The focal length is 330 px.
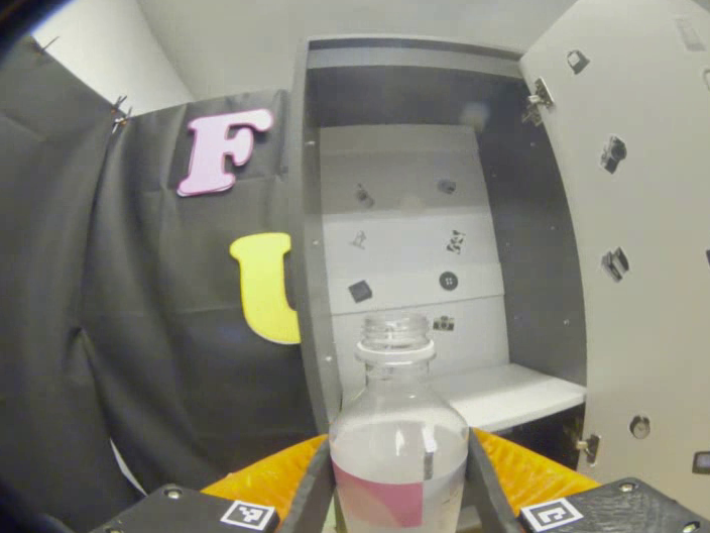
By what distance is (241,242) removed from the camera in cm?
84.5

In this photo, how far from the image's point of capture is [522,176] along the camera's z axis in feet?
1.649

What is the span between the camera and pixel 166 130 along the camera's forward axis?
94.0 centimetres

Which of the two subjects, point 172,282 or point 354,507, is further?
point 172,282

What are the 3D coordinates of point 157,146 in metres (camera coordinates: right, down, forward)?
(-0.718, -0.480, 0.920)

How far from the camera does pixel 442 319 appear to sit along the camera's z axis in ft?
2.060

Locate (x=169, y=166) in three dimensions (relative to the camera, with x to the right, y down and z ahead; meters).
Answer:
(-0.629, -0.378, 0.903)

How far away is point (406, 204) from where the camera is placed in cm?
67.1

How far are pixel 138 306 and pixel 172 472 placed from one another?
58.5cm

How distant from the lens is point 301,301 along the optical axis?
335 mm

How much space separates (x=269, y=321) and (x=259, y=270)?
15.5cm

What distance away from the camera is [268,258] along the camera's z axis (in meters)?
0.835

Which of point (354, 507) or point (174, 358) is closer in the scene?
point (354, 507)

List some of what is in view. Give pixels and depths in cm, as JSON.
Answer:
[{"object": "pink label", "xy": [385, 503], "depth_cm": 8.8}]

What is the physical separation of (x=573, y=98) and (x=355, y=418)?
0.484 metres

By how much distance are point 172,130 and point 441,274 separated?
106.9 cm

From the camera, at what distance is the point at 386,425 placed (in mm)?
99

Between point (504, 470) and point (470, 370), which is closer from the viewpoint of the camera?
point (504, 470)
